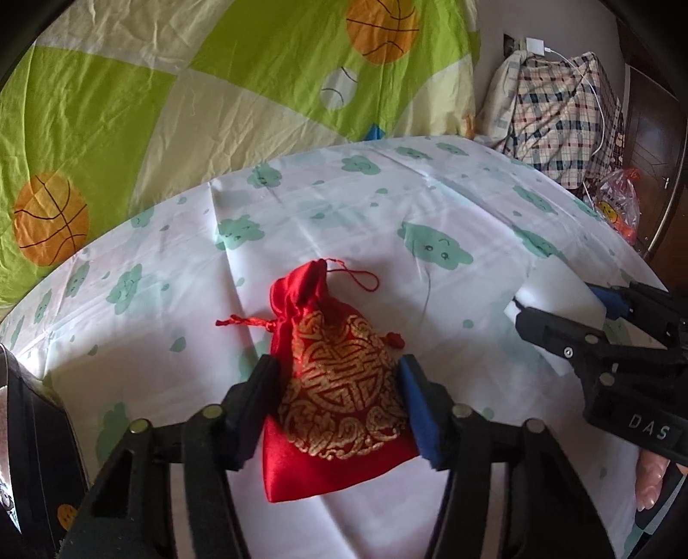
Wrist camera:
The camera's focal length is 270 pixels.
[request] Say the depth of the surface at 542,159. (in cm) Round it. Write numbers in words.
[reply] Forty-one centimetres.
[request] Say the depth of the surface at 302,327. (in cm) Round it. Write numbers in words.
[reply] Twelve centimetres.
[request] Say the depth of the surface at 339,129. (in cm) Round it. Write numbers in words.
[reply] Thirty-five centimetres.
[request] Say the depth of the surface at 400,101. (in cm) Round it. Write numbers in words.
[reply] Thirty-four centimetres.
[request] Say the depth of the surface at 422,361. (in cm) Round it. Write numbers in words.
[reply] Thirteen centimetres.
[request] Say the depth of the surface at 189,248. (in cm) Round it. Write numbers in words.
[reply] Twenty-two centimetres.
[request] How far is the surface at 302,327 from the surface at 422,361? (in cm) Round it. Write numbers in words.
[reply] Seven centimetres.
